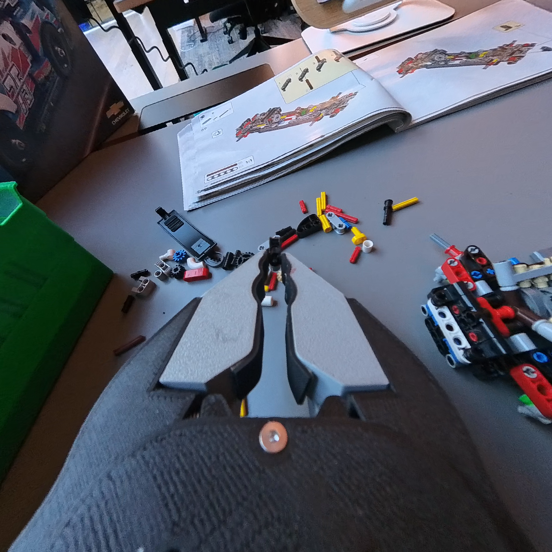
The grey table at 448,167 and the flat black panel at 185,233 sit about 26.6 centimeters from each other.
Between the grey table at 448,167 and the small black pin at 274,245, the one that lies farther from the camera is the grey table.
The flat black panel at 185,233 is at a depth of 24.6 centimeters.
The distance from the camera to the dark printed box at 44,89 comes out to 33.1 centimeters.
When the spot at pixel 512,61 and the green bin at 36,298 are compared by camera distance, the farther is the spot at pixel 512,61.
